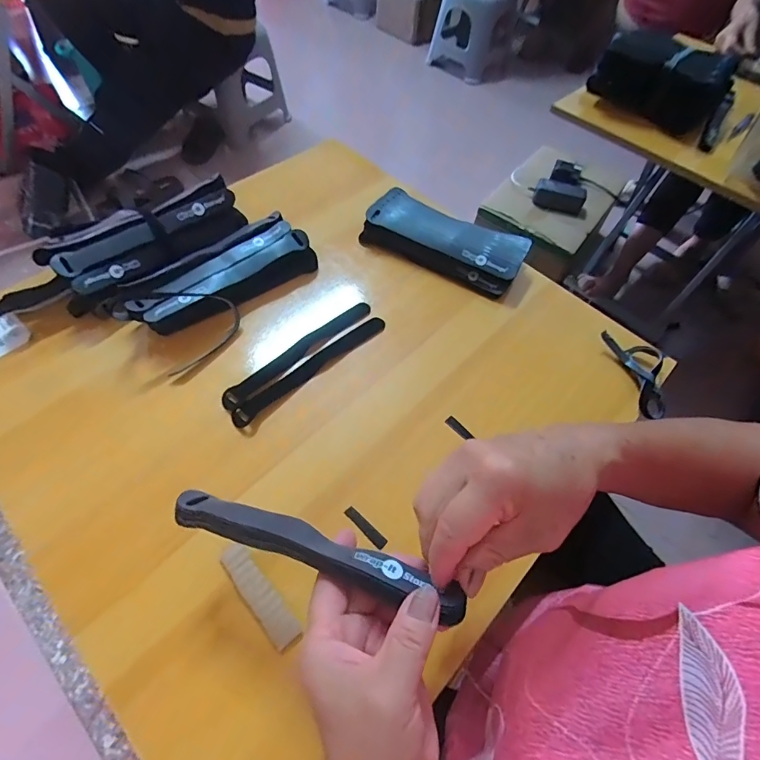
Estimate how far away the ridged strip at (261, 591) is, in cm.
33.0
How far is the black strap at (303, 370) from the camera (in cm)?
44.9
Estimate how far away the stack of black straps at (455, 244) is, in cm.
54.7
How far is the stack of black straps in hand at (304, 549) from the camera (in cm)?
26.0
